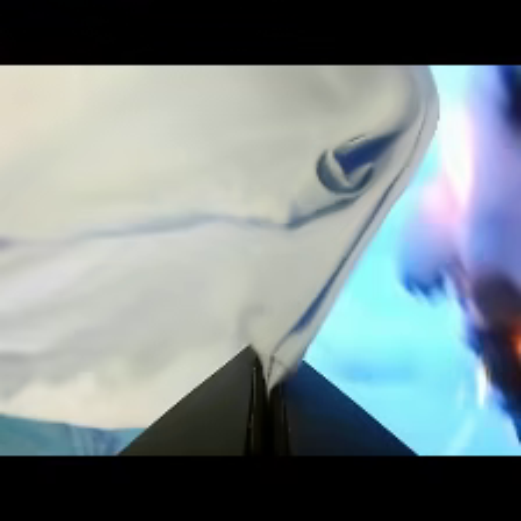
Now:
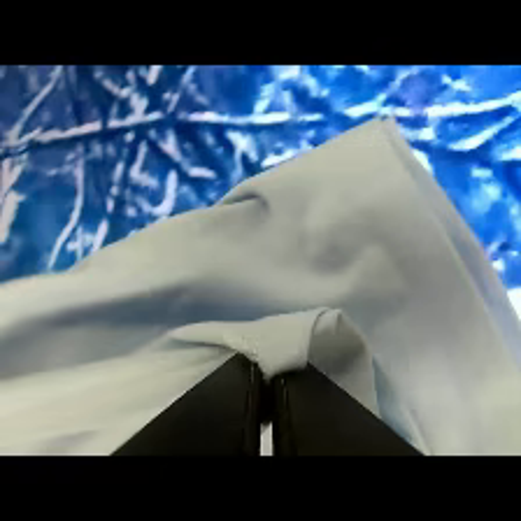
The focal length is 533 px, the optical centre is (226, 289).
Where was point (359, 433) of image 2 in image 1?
on the gripper
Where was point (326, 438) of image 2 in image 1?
on the gripper
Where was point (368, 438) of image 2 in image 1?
on the gripper
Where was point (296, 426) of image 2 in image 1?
on the gripper
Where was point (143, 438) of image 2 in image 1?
on the gripper
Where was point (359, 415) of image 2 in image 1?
on the gripper
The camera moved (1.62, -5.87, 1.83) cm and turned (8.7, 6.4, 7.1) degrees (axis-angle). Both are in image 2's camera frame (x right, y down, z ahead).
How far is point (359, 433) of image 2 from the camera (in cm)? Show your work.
Match in image 1: it moves with the camera, so can't triangulate
Depth by eye ~ 11.0 cm
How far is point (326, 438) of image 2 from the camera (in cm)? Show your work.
Match in image 1: it moves with the camera, so can't triangulate
Depth by eye ~ 10.9 cm
